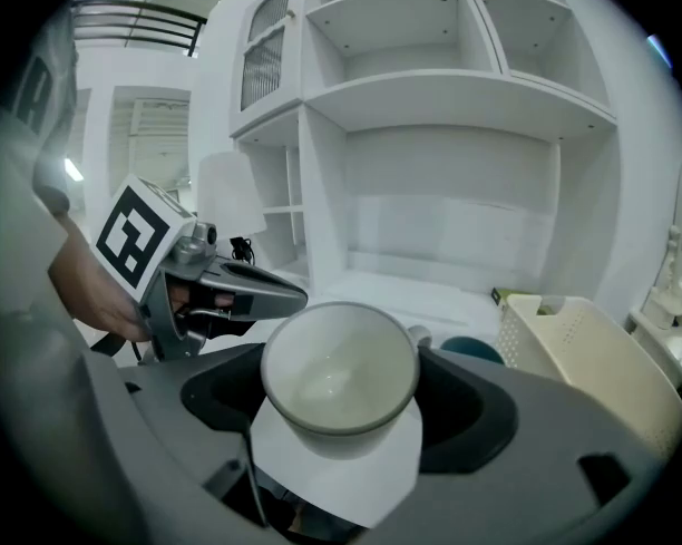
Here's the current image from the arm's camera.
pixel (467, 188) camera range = 0.40 m.
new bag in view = N.
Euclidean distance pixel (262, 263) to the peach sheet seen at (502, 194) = Peach sheet not visible.
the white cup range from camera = 0.08 m.
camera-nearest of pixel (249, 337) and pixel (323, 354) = Pixel (323, 354).
